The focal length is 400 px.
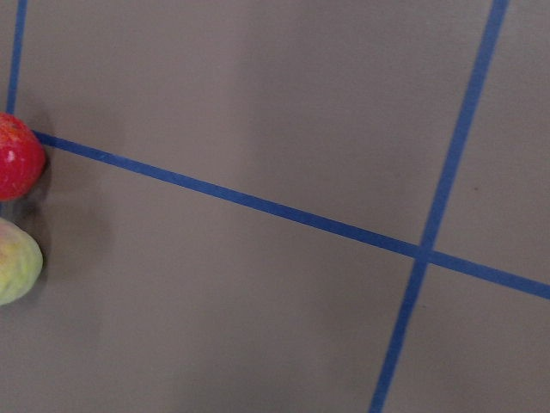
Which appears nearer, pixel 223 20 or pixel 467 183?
pixel 467 183

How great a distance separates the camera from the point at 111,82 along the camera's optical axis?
0.35 metres

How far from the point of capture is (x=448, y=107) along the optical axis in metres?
0.28

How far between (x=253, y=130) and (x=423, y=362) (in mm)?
226

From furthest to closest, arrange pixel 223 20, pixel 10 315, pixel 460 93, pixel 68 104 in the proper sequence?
pixel 10 315, pixel 68 104, pixel 223 20, pixel 460 93

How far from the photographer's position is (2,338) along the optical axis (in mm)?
409

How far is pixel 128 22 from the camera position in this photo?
339mm

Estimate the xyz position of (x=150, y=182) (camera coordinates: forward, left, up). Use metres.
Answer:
(0.349, 0.109, 0.020)

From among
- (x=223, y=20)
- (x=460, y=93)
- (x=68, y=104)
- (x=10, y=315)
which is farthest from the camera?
(x=10, y=315)

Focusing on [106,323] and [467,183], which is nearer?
[467,183]

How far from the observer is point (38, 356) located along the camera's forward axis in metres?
0.40

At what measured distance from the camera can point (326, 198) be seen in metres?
0.31

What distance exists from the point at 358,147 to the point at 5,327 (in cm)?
39.5

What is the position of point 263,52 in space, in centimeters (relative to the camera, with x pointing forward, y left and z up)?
(31.3, 0.9, 12.1)

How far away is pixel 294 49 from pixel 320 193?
11.3 cm

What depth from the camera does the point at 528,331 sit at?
0.939 feet

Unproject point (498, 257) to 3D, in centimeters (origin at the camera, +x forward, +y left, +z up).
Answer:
(28.6, -16.2, -3.8)

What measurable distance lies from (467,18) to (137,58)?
0.852 ft

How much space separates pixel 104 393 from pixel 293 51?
0.36 metres

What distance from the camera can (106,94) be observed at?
1.149 ft

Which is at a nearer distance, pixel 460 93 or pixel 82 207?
pixel 460 93

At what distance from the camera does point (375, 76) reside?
29.4cm

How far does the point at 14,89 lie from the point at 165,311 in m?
0.26
